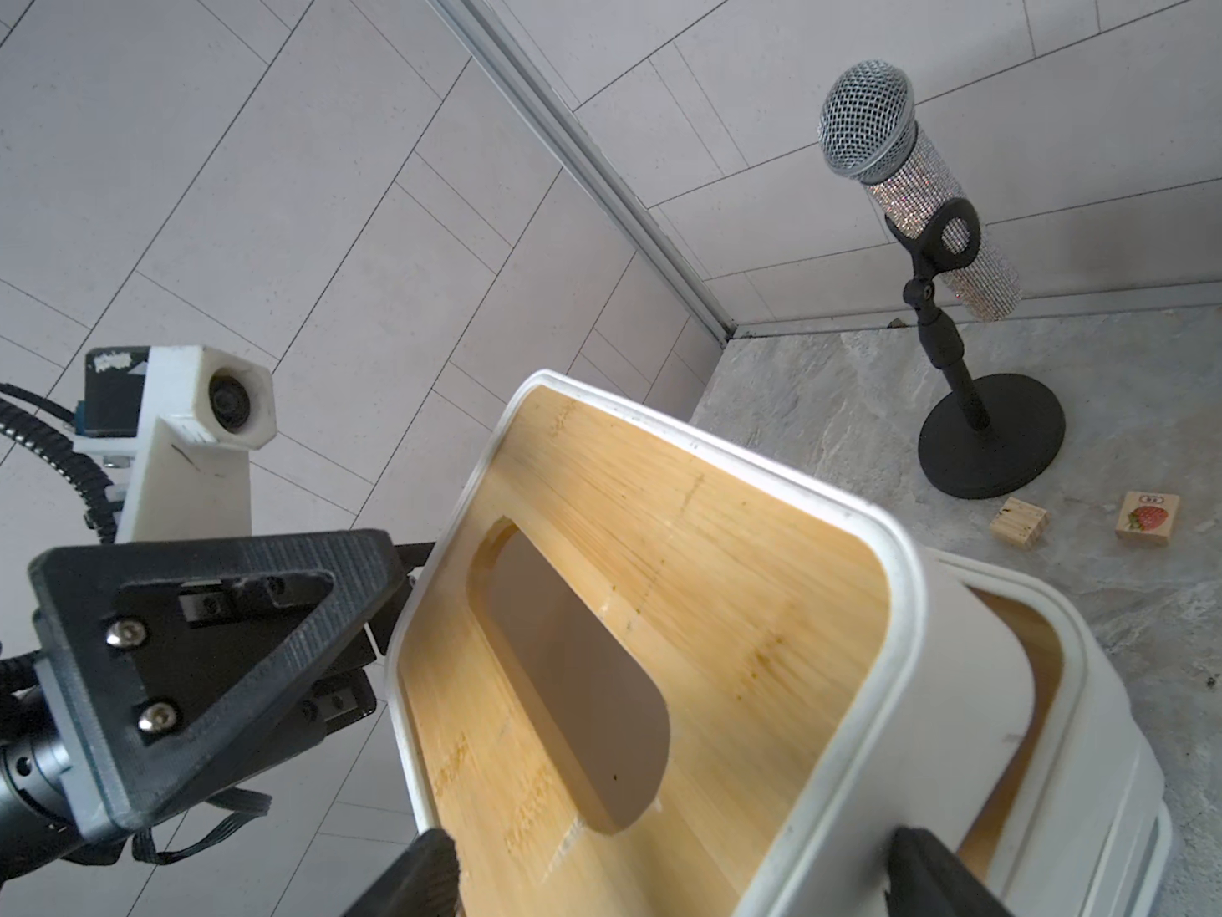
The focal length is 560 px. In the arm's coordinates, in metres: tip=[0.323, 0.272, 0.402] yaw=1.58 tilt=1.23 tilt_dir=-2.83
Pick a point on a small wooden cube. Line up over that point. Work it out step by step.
Small wooden cube: pixel (1146, 520)
Spot straight below the gripper: (698, 858)
Error right in the image ≈ 0.127 m
Error up in the image ≈ 0.232 m
Image right, in the arm's axes = (cos(yaw), sin(yaw)) = (cos(1.58), sin(1.58)) = (-0.009, 1.000)
Image up, in the arm's axes = (-sin(yaw), cos(yaw)) = (-1.000, -0.009)
Move = error right * image right + error up * image up = 0.127 * (-0.009, 1.000) + 0.232 * (-1.000, -0.009) = (-0.233, 0.125) m
Goal = tip + move = (0.323, 0.272) + (-0.233, 0.125) = (0.090, 0.397) m
Length of the move = sqrt((-0.233)^2 + 0.125^2) = 0.264 m
Lined up to begin with (within 0.02 m)? 0.264 >= 0.02, so no
